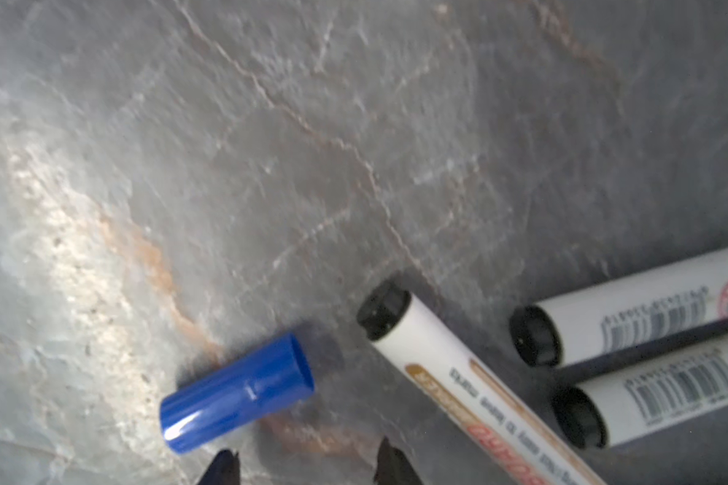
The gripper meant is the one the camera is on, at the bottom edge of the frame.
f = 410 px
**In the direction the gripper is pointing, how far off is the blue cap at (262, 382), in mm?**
7 millimetres

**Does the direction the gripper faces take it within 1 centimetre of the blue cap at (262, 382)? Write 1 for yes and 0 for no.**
0

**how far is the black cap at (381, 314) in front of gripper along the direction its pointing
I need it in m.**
0.011 metres

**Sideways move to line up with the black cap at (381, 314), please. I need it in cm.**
right by 1.7 centimetres

